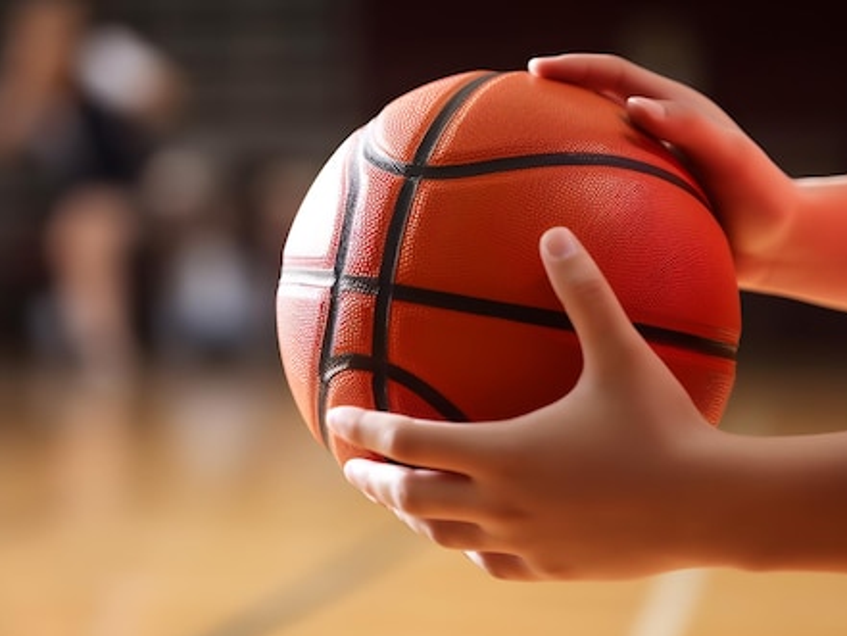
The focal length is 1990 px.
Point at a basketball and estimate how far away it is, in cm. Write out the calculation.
Position in the image: (473, 256)
Endpoints: (281, 283), (719, 225)
Size in the image = √((719 - 281)² + (283 - 225)²) = 442 px
Real size ≈ 23.0 cm
Distance from the camera = focal length × real size / size in the image = 1990 × 23.0 / 442 = 103.6 cm
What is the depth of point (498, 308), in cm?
100.1
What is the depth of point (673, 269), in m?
1.030
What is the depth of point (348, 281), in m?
1.042
